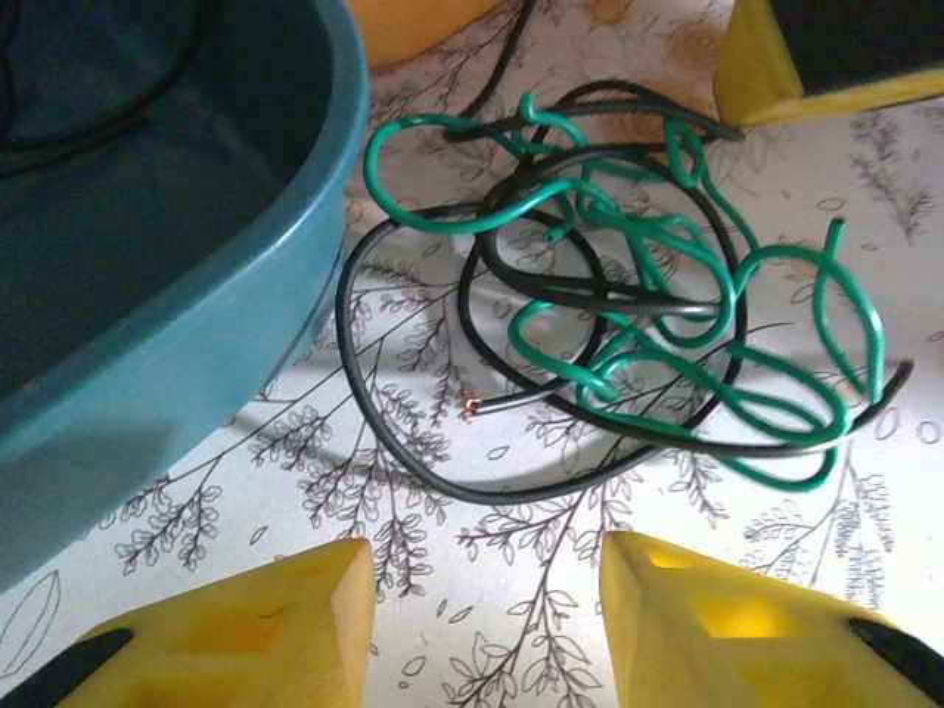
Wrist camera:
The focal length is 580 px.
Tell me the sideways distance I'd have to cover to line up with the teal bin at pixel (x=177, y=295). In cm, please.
left by 4.3
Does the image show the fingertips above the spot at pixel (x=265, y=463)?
no
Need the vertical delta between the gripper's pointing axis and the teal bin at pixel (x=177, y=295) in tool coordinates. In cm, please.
up by 4.5
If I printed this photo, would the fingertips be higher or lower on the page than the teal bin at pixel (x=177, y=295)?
lower
